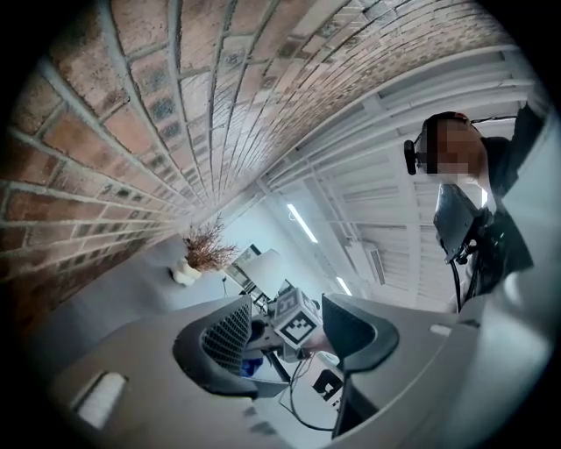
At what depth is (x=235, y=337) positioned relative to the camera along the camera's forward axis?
7.7 centimetres

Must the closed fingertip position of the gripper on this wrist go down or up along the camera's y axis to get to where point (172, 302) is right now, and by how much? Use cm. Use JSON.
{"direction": "down", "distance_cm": 17.0}

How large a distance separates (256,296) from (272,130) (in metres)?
3.91

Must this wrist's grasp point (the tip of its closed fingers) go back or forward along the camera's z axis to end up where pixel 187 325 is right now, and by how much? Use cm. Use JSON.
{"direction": "back", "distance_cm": 5.8}

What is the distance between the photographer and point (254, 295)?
3.52 metres

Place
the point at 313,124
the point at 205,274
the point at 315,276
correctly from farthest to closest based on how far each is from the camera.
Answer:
the point at 315,276, the point at 313,124, the point at 205,274

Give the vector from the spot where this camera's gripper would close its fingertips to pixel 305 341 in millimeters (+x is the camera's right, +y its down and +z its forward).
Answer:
(32, 157, 85)

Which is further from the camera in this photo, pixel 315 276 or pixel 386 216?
pixel 315 276

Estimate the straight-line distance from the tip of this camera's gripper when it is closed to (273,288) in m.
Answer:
0.48

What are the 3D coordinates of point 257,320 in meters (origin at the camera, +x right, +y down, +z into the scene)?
(-0.062, 0.222, 0.270)

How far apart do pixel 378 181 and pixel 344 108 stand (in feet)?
4.06

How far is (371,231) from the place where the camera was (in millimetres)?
2450

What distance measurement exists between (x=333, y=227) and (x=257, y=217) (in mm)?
2164

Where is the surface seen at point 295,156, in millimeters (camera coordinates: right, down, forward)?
(227, -1318, 2323)

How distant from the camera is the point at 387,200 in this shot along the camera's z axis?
1.76m

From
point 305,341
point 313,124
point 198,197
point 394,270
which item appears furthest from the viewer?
point 394,270

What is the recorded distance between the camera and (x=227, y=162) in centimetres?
63.2

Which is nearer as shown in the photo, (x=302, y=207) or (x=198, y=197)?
(x=198, y=197)

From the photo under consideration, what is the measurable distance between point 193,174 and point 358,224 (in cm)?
289.8

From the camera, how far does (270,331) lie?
0.22 m

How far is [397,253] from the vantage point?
221.7cm

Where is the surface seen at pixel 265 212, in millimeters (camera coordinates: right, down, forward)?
(-563, -412, 3961)

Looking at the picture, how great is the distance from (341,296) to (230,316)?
0.278 feet

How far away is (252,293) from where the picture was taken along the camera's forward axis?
3538 mm

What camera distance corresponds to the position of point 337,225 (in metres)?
2.90

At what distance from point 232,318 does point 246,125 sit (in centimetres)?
53.5

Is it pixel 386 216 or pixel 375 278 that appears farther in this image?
pixel 375 278
